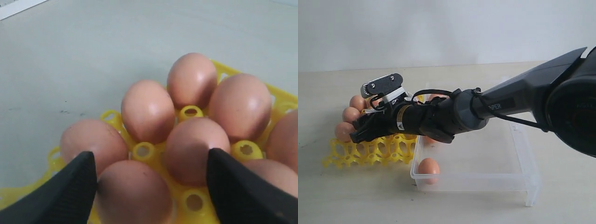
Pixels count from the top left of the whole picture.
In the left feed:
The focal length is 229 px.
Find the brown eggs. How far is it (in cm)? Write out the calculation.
Position in the image: (146, 109)
Endpoints: (121, 112), (174, 112)
Span in the image = 174 - 121 = 53 px
Actual span ~ 4.1 cm
Distance from the camera = focal length * actual span / span in the image = 229 * 4.1 / 53 = 17.7 cm
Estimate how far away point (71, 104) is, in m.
0.286
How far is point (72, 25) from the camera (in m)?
0.446
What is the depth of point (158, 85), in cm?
17.7
